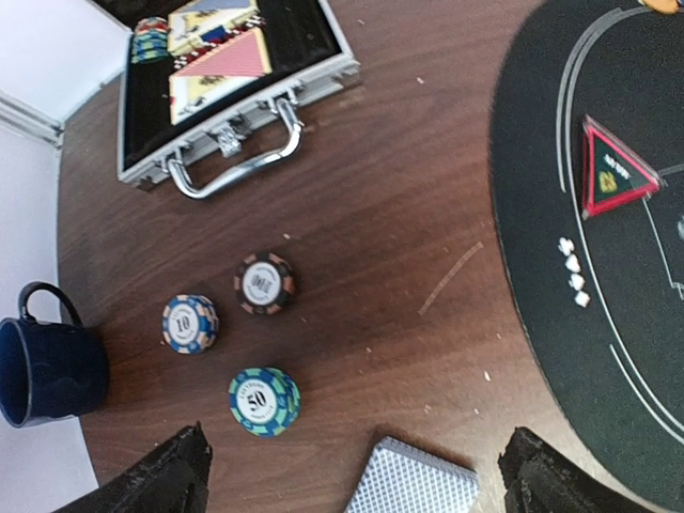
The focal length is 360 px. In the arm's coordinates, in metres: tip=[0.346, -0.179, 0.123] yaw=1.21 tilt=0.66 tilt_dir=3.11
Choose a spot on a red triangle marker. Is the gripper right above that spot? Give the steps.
Red triangle marker: pixel (618, 176)
Spot straight below the gripper: (400, 393)
Error right in the picture ~ 0.147 m
Error up in the picture ~ 0.126 m
Picture right, in the arm's axes = (cos(yaw), sin(yaw)) = (cos(1.21), sin(1.21)) = (0.353, 0.936)
Picture up, in the arm's axes = (-sin(yaw), cos(yaw)) = (-0.936, 0.353)
Move = error right * picture right + error up * picture up = 0.147 * (0.353, 0.936) + 0.126 * (-0.936, 0.353) = (-0.066, 0.182) m
New position = tip + move = (0.346, -0.179) + (-0.066, 0.182) = (0.280, 0.003) m
Distance to move = sqrt((-0.066)**2 + 0.182**2) = 0.194 m
Lined up (within 0.02 m)? 0.194 >= 0.02, so no
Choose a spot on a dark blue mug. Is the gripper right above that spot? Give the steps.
Dark blue mug: pixel (53, 362)
Spot straight below the gripper: (400, 393)
Error right in the picture ~ -0.246 m
Error up in the picture ~ -0.001 m
Picture right, in the arm's axes = (cos(yaw), sin(yaw)) = (cos(1.21), sin(1.21)) = (0.353, 0.936)
Picture up, in the arm's axes = (-sin(yaw), cos(yaw)) = (-0.936, 0.353)
Move = error right * picture right + error up * picture up = -0.246 * (0.353, 0.936) + (-0.001) * (-0.936, 0.353) = (-0.086, -0.231) m
New position = tip + move = (0.346, -0.179) + (-0.086, -0.231) = (0.260, -0.410) m
Distance to move = sqrt((-0.086)**2 + (-0.231)**2) = 0.246 m
Lined up (within 0.02 m)? 0.246 >= 0.02, so no
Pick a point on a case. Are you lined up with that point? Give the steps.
Case: pixel (314, 63)
Spot straight below the gripper: (400, 393)
Error right in the picture ~ -0.047 m
Error up in the picture ~ 0.209 m
Picture right, in the arm's axes = (cos(yaw), sin(yaw)) = (cos(1.21), sin(1.21)) = (0.353, 0.936)
Picture up, in the arm's axes = (-sin(yaw), cos(yaw)) = (-0.936, 0.353)
Move = error right * picture right + error up * picture up = -0.047 * (0.353, 0.936) + 0.209 * (-0.936, 0.353) = (-0.212, 0.030) m
New position = tip + move = (0.346, -0.179) + (-0.212, 0.030) = (0.134, -0.149) m
Distance to move = sqrt((-0.212)**2 + 0.030**2) = 0.214 m
Lined up (within 0.02 m)? 0.214 >= 0.02, so no
